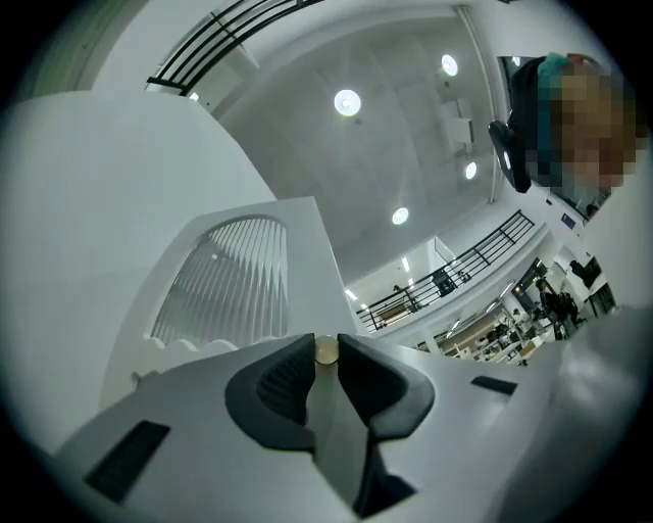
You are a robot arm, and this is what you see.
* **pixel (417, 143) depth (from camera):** 3.6 m
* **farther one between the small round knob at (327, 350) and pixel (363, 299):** pixel (363, 299)
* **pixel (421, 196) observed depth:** 4.8 m
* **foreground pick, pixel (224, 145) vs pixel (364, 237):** pixel (224, 145)
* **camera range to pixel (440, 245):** 5.4 m
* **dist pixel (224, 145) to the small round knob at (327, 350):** 2.0 m
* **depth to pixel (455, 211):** 5.3 m
